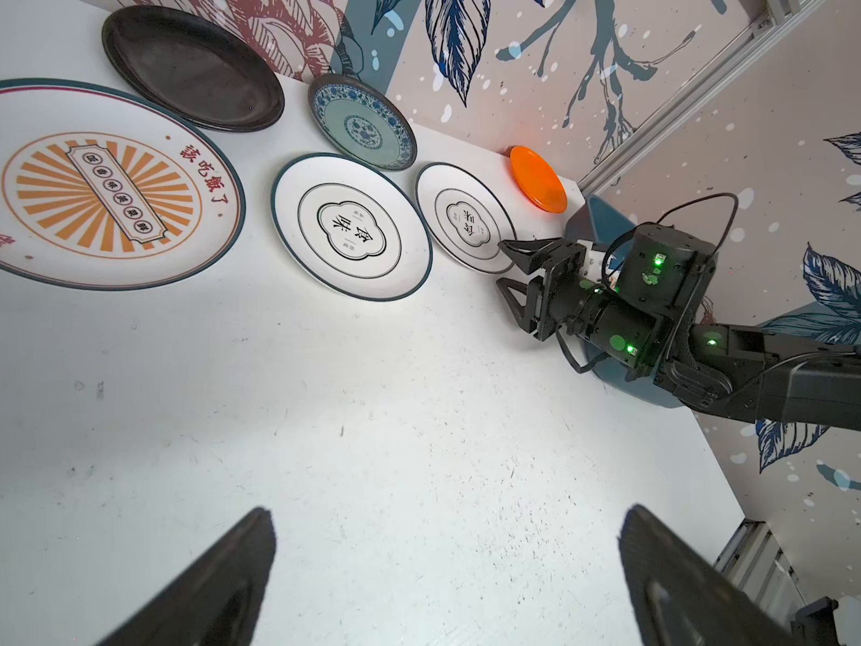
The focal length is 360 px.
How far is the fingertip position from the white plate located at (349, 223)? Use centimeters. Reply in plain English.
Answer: Around 36 cm to the white plate located at (349, 223).
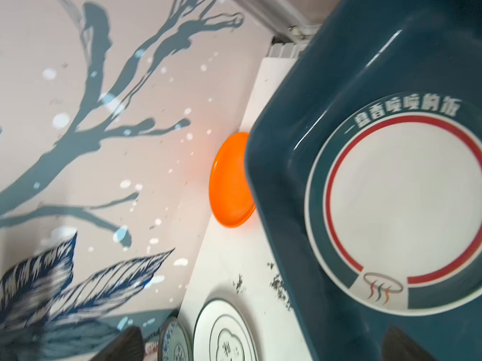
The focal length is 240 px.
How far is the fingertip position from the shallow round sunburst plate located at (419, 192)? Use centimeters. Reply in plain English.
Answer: Around 17 cm to the shallow round sunburst plate located at (419, 192).
